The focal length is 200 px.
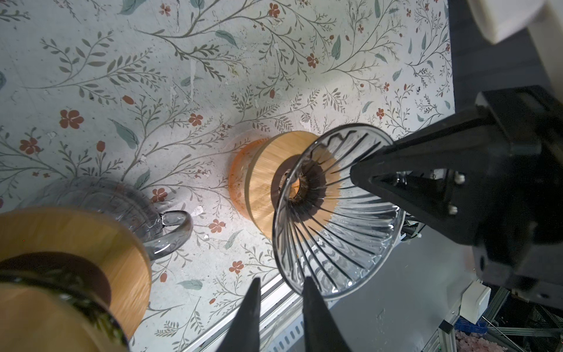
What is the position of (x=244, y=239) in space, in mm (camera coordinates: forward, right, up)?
(273, -51, -82)

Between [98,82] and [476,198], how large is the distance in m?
0.302

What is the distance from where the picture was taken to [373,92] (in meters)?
0.347

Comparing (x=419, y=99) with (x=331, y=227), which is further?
(x=419, y=99)

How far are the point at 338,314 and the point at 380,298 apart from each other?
0.124m

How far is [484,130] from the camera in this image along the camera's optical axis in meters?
0.099

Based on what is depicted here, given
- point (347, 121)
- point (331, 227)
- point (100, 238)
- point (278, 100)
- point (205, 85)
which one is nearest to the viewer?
point (100, 238)

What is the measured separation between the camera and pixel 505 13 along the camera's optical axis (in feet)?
0.240

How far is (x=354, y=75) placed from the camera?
32.3 centimetres

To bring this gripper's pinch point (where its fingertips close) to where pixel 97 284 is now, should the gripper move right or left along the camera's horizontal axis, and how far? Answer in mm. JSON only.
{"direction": "left", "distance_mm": 108}

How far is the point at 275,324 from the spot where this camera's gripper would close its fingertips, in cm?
27.6

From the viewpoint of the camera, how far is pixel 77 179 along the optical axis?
17.8 cm

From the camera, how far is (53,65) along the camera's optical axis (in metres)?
0.170

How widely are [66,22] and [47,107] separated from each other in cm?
7.0

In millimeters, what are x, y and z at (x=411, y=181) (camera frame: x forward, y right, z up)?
(148, 97, -4)

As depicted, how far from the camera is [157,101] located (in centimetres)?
20.7

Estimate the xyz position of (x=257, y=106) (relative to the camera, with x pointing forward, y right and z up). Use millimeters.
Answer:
(256, -32, 84)

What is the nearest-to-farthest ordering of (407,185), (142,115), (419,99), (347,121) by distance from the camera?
(407,185) → (142,115) → (347,121) → (419,99)

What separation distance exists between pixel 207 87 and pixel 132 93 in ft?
0.240

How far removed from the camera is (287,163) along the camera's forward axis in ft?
0.564

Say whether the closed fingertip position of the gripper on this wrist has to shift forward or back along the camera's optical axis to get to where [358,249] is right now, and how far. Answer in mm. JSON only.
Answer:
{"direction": "forward", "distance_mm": 66}

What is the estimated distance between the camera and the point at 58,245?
107mm

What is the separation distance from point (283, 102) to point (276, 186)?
0.145 meters

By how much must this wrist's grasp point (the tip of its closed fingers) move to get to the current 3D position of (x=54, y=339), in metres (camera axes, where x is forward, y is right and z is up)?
(-0.030, -0.073, 0.001)

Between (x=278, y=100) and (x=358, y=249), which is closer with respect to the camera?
(x=358, y=249)

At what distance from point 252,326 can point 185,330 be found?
25.6cm

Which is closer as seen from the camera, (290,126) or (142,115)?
(142,115)
